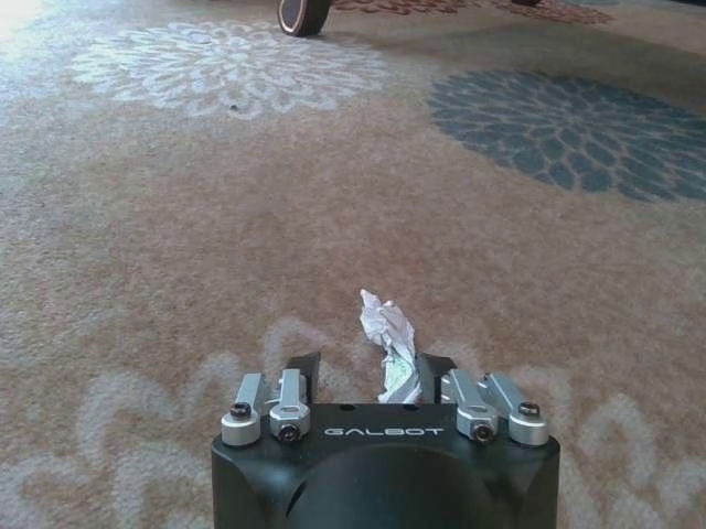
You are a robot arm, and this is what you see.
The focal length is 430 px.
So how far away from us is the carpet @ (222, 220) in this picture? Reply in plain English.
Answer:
Maybe 13.3 in.
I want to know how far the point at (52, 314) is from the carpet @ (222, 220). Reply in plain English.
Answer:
I get 5.1 in.
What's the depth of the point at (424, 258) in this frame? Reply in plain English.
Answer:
12.5 in.
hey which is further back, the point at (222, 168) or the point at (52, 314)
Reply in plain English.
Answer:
The point at (222, 168).
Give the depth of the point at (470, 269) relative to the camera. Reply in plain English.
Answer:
Around 12.3 in.
